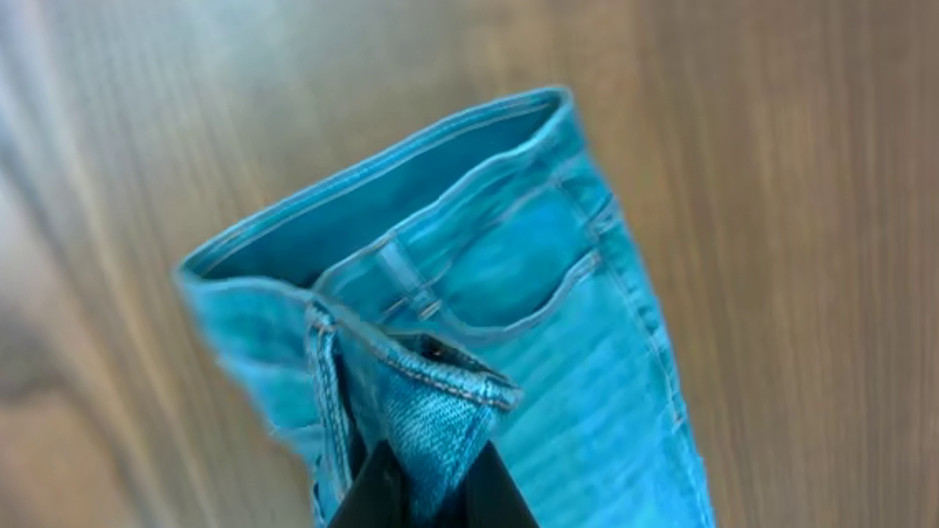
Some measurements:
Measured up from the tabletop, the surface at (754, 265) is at 0.000 m.
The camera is 0.269 m above the tabletop.
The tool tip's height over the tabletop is 0.188 m.
